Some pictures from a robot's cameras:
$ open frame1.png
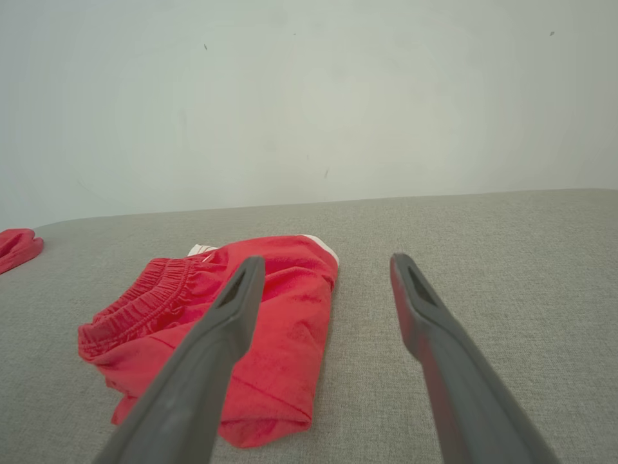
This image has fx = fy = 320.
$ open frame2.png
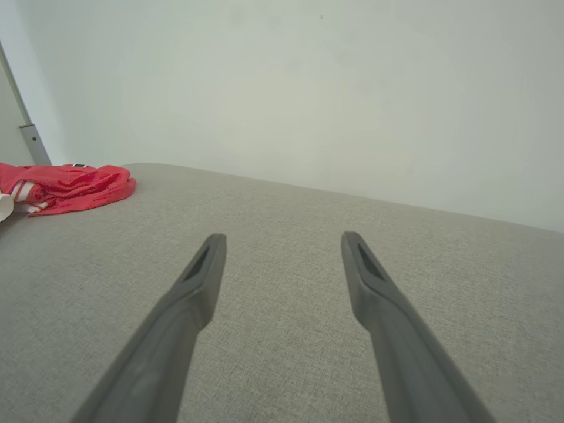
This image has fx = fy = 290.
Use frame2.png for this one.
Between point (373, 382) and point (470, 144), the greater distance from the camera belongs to point (470, 144).
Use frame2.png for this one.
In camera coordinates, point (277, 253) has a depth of 278 millimeters.
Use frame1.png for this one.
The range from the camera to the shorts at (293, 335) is 192 millimeters.
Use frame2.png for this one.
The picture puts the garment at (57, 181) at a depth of 412 millimeters.
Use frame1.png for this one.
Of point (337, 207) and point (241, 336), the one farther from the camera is point (337, 207).
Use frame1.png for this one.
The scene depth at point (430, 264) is 284 millimeters.
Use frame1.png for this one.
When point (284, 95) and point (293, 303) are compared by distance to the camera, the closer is point (293, 303).
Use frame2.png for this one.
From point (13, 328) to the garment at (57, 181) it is 251 millimeters.
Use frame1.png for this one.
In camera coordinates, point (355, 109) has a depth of 581 millimeters.
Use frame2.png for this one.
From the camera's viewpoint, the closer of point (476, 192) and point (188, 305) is point (188, 305).
